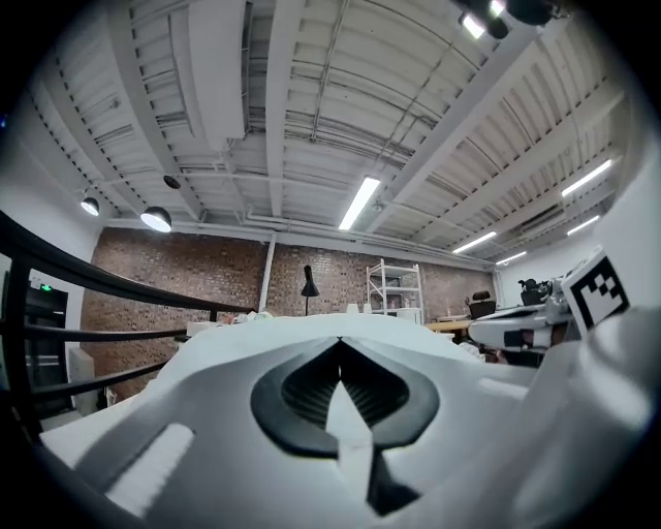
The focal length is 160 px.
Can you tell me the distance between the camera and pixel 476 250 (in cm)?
406.9

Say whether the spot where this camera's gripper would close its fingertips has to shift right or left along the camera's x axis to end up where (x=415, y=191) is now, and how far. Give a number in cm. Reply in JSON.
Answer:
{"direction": "right", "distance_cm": 145.0}

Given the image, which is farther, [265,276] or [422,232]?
[422,232]

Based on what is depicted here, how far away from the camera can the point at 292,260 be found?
3171mm

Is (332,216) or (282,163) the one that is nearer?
(282,163)

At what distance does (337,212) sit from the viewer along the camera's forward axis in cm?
316.6

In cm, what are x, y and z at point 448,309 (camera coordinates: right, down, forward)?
(325.7, 138.8, 378.8)

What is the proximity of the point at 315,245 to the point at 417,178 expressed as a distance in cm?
232.5

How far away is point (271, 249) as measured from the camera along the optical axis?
298.8 centimetres

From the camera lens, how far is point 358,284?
337.3 cm

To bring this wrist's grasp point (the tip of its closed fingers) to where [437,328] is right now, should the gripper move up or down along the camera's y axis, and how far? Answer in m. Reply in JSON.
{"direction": "down", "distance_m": 0.787}

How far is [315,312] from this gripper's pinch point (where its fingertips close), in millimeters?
3016

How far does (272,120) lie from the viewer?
1.238 m

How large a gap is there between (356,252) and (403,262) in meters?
1.334

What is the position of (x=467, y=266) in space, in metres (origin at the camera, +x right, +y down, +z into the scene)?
(4.497, 0.172, 4.374)

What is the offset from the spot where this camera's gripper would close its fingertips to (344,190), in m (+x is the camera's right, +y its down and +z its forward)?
(0.135, -1.090, 2.071)

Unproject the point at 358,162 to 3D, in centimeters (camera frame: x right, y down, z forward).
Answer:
(35.3, -143.6, 205.0)

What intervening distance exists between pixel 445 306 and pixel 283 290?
168.50 inches

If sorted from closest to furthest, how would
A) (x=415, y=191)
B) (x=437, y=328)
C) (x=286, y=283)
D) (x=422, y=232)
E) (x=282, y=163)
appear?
(x=437, y=328)
(x=282, y=163)
(x=415, y=191)
(x=286, y=283)
(x=422, y=232)

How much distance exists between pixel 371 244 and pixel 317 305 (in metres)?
1.949

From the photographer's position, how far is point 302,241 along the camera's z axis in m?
3.334

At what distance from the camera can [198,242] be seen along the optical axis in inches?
107.80

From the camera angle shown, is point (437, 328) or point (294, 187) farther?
point (294, 187)

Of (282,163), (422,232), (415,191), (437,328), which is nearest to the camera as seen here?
(437,328)

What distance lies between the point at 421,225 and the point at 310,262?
2784mm

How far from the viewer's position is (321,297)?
3080 mm

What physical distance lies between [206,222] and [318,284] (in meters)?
2.959
